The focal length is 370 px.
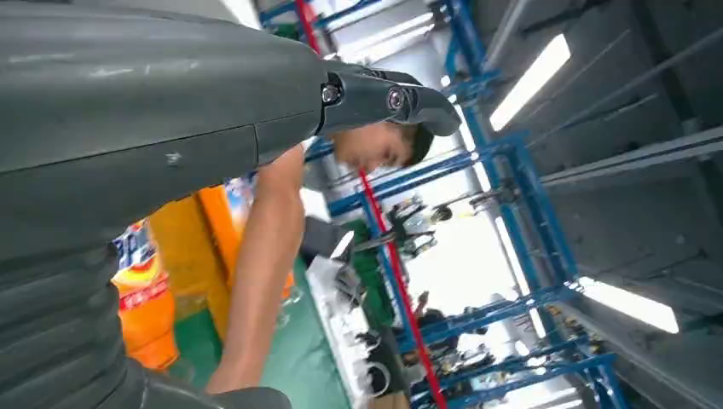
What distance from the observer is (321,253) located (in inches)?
39.97

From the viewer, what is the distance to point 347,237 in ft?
3.643
